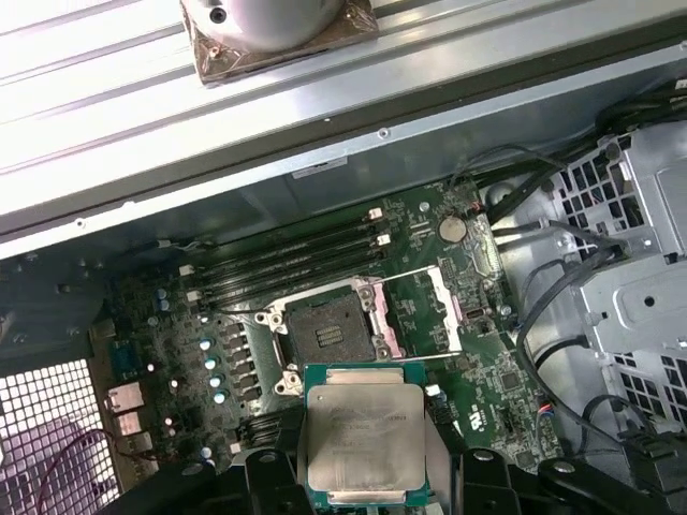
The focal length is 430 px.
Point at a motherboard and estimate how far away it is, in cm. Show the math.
Location: (390, 279)
Edge pixels: (116, 431), (516, 317)
Size in pixels = √((516 − 116)² + (431 − 317)²) = 416 px
Real size ≈ 30.0 cm
Depth = focal length × real size / size in pixels = 430 × 30.0 / 416 = 31.0 cm
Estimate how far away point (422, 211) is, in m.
0.33
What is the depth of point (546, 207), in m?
0.35
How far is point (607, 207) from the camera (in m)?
0.28
